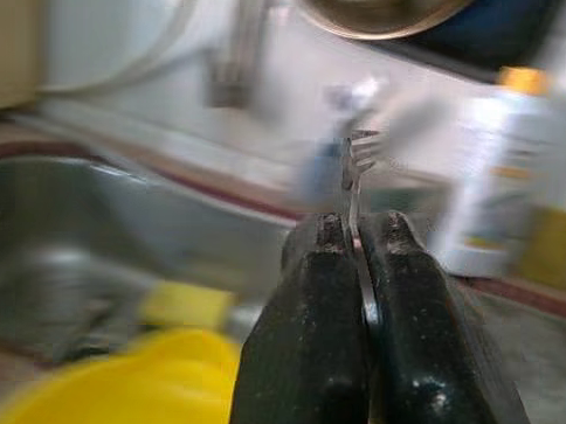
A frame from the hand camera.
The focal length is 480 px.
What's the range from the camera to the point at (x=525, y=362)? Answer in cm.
roughly 48.3 cm

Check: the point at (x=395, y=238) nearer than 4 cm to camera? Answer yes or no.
no

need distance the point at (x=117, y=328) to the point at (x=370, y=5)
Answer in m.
roughly 0.459 m

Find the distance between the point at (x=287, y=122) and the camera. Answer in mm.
roughly 608 mm

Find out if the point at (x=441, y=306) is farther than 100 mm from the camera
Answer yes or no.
no

